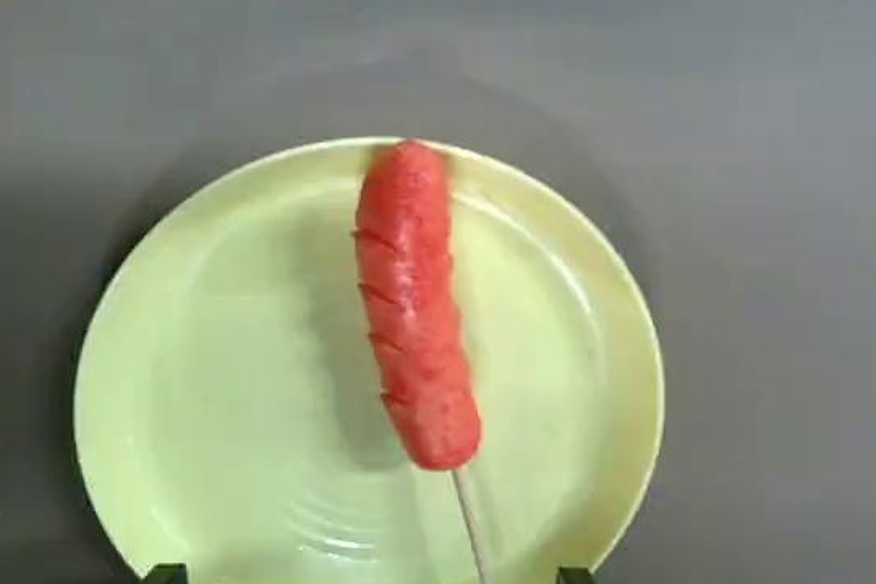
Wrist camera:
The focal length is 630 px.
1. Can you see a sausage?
Yes
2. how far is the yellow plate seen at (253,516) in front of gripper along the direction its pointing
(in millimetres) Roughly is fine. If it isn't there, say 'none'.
62 millimetres
